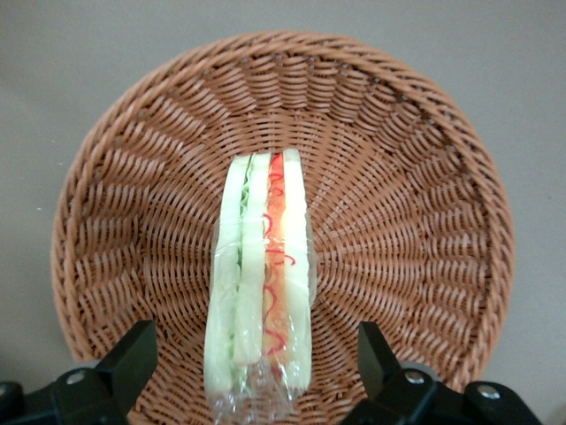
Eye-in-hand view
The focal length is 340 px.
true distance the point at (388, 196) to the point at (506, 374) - 19 cm
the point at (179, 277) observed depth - 25 cm
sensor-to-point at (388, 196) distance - 25 cm
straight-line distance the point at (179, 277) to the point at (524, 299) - 28 cm
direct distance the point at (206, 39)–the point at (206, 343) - 21 cm
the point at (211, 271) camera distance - 18 cm
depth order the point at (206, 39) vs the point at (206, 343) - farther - the point at (206, 39)
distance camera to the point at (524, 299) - 28 cm
